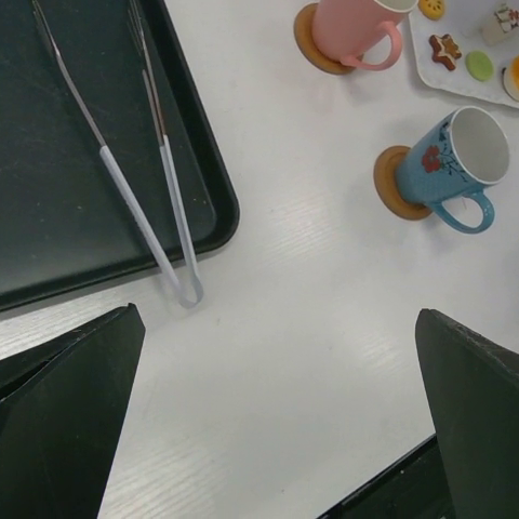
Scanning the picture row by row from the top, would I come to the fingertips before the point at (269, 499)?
Yes.
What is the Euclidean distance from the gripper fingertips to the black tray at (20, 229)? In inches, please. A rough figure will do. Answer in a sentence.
The separation between the fingertips and the black tray at (20, 229) measures 12 in.
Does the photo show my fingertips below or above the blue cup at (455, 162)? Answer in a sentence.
The fingertips appear below the blue cup at (455, 162) in the photo.
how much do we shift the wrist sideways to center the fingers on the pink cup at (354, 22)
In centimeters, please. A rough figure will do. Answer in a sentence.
For the fingers to line up with the pink cup at (354, 22), the hand should shift 6 cm to the right.
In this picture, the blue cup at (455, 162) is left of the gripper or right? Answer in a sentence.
In the photo, the blue cup at (455, 162) is found to the right of the gripper.
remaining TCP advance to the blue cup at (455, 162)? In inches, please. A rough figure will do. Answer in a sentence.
Along the tool axis, the blue cup at (455, 162) sits beyond the tool tip by 11 in.
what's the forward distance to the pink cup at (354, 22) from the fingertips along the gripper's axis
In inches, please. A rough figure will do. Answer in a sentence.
Only counting the approach direction, the pink cup at (354, 22) is forward of the fingertip plane by 16 in.
